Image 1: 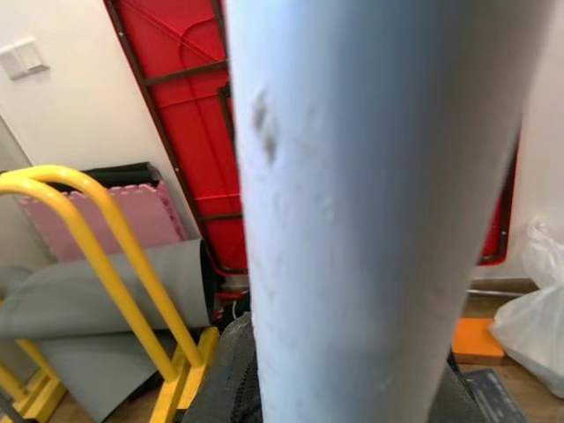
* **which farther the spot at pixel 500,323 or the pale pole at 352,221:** spot at pixel 500,323
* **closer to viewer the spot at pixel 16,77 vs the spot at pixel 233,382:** spot at pixel 233,382
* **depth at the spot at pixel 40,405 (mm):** 1106
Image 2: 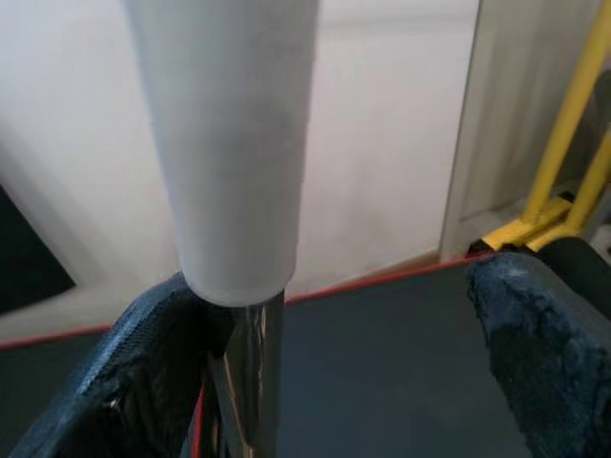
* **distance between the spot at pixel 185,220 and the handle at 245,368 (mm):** 38
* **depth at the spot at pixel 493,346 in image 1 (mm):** 934
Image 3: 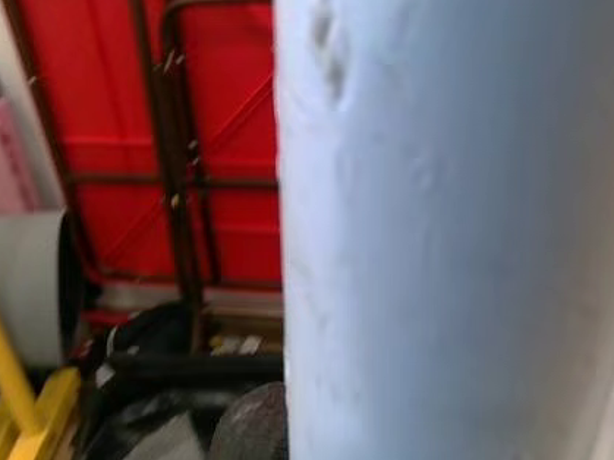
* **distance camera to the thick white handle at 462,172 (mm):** 51
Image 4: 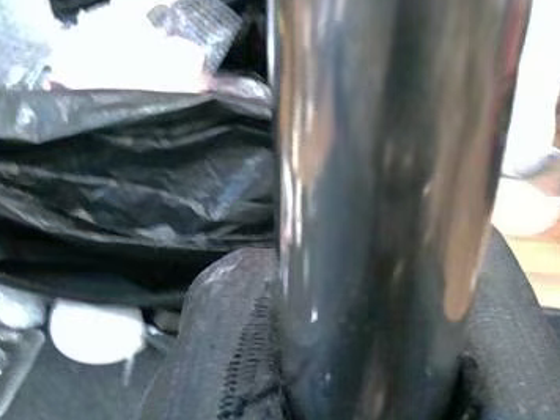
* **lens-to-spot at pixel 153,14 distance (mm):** 711
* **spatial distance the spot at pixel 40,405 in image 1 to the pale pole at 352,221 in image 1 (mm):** 1431
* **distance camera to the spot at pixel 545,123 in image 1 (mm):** 849
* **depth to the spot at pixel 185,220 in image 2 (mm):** 64
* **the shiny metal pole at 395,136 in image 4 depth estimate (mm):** 63
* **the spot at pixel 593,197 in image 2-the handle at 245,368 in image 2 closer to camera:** handle at 245,368 in image 2
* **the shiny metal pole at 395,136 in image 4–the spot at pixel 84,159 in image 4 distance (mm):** 524
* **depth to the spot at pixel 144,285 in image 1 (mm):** 931
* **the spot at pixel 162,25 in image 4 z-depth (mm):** 715
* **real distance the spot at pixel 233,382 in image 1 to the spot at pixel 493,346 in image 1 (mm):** 1082
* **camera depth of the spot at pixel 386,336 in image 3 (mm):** 57
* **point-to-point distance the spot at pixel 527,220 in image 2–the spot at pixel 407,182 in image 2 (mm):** 385
